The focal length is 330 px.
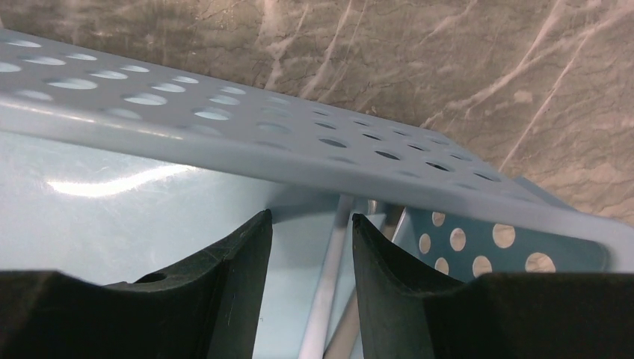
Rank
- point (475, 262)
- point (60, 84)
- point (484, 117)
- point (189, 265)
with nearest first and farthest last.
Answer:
point (60, 84), point (189, 265), point (475, 262), point (484, 117)

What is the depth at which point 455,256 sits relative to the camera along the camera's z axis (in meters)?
0.121

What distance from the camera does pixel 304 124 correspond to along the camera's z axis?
85 mm

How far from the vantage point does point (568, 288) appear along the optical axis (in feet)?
0.107

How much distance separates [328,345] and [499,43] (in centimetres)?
18.3

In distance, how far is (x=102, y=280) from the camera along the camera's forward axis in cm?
15.9

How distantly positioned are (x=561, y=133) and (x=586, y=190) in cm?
4.1

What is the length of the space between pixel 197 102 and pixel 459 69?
0.104 metres

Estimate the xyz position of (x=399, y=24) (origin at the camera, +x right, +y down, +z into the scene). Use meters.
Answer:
(0.029, -0.058, 0.121)

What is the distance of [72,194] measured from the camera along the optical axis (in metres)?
0.136

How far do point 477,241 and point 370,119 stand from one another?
5.8 cm

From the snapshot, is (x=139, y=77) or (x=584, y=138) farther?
(x=584, y=138)

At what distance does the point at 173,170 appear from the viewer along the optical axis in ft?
0.446

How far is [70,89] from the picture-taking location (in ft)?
0.198

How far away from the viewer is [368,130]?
0.338 feet

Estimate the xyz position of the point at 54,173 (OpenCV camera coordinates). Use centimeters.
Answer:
(-11.0, -0.2, 13.1)

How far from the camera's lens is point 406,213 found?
0.155 metres

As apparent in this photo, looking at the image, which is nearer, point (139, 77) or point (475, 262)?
point (139, 77)

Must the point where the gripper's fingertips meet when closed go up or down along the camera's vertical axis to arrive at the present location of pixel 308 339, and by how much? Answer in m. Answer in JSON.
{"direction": "down", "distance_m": 0.078}

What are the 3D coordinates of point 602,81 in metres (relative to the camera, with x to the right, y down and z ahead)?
(0.122, -0.042, 0.140)

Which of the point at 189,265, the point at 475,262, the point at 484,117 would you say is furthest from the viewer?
the point at 484,117

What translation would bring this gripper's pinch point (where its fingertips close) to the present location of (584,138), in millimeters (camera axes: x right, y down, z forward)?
(130, -37, 3)

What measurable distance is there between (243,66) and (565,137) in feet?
0.488

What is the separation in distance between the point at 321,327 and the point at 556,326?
6.96 inches

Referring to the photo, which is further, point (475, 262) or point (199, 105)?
point (475, 262)

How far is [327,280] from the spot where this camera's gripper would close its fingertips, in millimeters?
44

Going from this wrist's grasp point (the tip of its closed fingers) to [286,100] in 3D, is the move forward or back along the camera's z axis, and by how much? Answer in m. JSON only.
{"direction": "back", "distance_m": 0.036}
